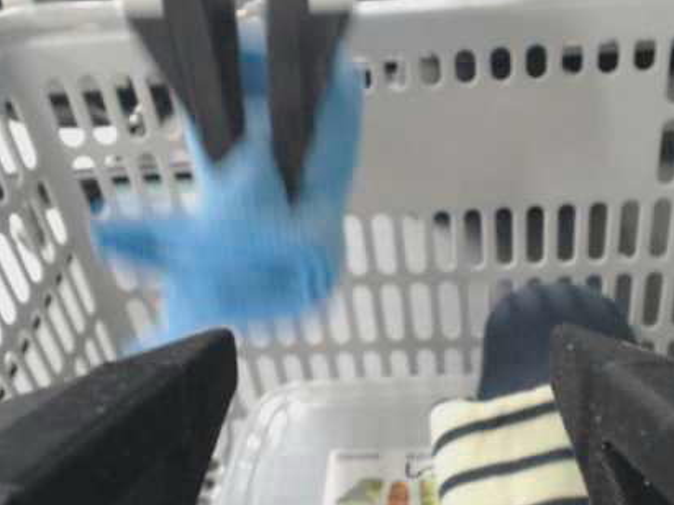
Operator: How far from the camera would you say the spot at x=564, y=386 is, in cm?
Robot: Looks like 15 cm.
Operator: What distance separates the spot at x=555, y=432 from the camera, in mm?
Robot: Close to 392 mm.
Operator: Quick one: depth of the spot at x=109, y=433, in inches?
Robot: I'd estimate 4 in.
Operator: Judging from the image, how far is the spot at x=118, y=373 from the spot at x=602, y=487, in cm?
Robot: Best guess: 6 cm.
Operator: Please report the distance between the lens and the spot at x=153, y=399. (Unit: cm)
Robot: Close to 12 cm.
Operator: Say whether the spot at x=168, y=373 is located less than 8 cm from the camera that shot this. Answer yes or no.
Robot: no
